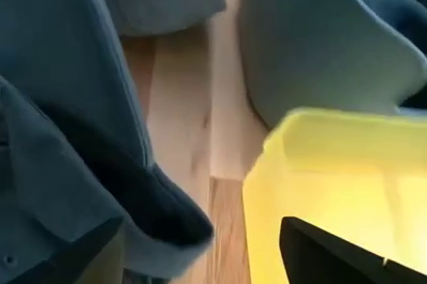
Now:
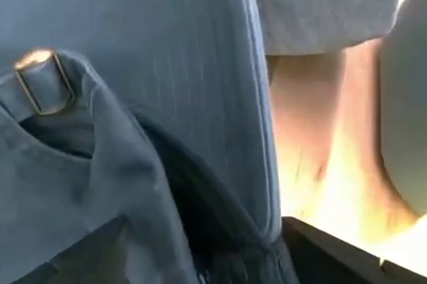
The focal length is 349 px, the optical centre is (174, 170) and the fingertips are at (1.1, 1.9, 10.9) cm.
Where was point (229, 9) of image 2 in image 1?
[87, 8]
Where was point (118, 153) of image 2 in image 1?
[29, 135]
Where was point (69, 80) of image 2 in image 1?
out of view
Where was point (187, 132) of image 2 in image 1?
[73, 102]
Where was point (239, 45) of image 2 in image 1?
[99, 36]
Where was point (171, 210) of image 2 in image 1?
[79, 164]
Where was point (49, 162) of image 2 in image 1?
out of view
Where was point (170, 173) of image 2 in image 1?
[70, 139]
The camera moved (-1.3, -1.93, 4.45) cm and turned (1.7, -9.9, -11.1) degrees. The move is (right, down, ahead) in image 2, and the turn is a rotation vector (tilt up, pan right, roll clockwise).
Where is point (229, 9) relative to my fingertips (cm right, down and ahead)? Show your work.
Same point in image 1: (87, 8)
Lens distortion: small
With the camera's turn undone = (87, 8) rotated by (-1.7, 9.9, 11.1) degrees = (180, 16)
Shift in x = 180 − 229 = -49 px
Pixels from centre = 180 − 174 = 6 px
Depth = (focal length × move right − pixels from centre × move ahead) ÷ shift = (349 × (-1.3) − 6 × 4.45) ÷ (-49) = (-453.7 − 26.7) ÷ (-49) = -480.4 ÷ (-49) = 9.8 cm
Right of the camera = (x − centre x) × depth ÷ focal length = (229 − 174) × 9.8 ÷ 349 = 1.5 cm
Down from the camera = (y − centre y) × depth ÷ focal length = (9 − 170) × 9.8 ÷ 349 = -4.5 cm
From the fingertips = (right, down, depth) − fingertips = (1.5, -4.5, 9.8) − (1.1, 1.9, 10.9) = (0.4, -6.4, -1.1) cm
Between the fingers? no
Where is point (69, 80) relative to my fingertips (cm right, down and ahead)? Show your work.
Same point in image 1: out of view, so can't triangulate
Depth by eye ≈ 12.9 cm
Right of the camera = (x − centre x) × depth ÷ focal length = (69 − 174) × 12.9 ÷ 349 = -3.9 cm
Down from the camera = (y − centre y) × depth ÷ focal length = (80 − 170) × 12.9 ÷ 349 = -3.3 cm
From the fingertips = (right, down, depth) − fingertips = (-3.9, -3.3, 12.9) − (1.1, 1.9, 10.9) = (-5.0, -5.2, 2.0) cm
Between the fingers? no
